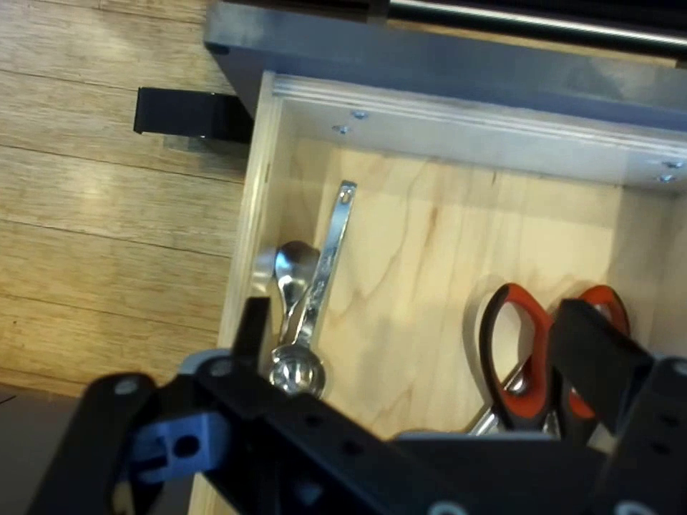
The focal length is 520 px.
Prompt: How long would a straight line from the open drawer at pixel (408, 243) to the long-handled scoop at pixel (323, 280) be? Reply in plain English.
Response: Straight line: 60 mm.

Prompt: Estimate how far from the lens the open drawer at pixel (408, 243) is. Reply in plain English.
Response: I'd say 346 mm.

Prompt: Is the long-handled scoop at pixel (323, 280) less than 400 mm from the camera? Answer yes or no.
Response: Yes

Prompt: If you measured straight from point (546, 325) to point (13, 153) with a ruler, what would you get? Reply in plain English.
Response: About 1118 mm.

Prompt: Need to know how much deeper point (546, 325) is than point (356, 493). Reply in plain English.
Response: Point (546, 325) sits 258 mm further back.

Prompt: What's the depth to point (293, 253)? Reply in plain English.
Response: About 336 mm.

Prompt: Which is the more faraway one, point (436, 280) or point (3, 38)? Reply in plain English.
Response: Point (3, 38) is more distant.

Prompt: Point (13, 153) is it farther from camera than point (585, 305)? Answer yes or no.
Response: Yes

